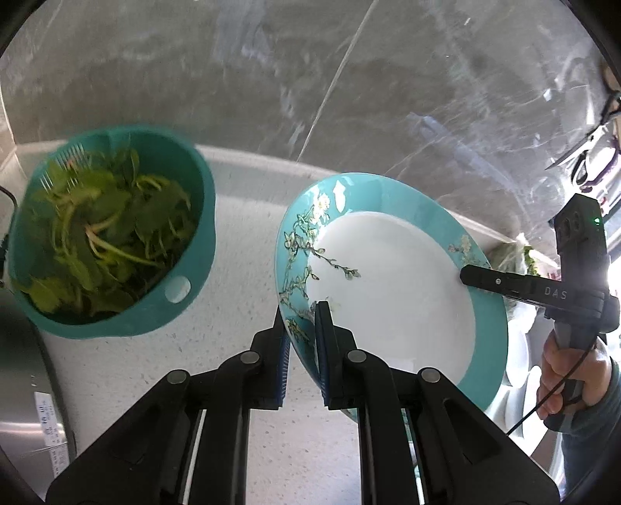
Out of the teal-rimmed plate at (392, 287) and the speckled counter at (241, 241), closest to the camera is the teal-rimmed plate.
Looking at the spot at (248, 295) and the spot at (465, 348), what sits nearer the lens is the spot at (465, 348).
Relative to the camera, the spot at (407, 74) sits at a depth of 0.13 m.
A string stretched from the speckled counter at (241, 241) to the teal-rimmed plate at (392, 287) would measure 0.15 m.
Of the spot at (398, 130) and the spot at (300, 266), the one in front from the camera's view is the spot at (300, 266).
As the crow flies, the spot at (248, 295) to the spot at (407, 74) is 0.23 m.
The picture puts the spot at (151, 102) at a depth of 0.14 m.
